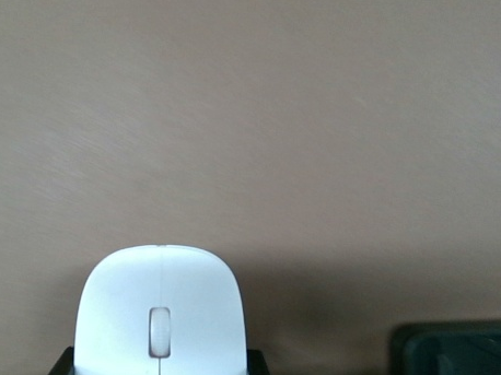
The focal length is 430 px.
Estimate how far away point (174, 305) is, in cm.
14.2
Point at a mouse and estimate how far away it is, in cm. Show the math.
Position in the image: (160, 339)
Edge pixels: (74, 356), (245, 356)
Span in the image = 245 - 74 = 171 px
Actual span ~ 5.6 cm
Depth = focal length * actual span / span in the image = 430 * 5.6 / 171 = 14.1 cm
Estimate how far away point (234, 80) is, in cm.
17.0
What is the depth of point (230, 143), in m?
0.170
